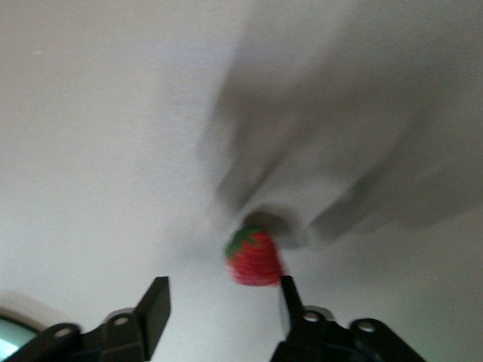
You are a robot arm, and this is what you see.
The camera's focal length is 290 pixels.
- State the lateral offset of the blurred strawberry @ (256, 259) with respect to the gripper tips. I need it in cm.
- Right 1.8 centimeters
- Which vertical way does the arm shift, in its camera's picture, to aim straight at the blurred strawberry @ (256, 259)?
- Up
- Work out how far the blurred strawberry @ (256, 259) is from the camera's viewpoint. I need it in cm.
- 15.7 centimeters
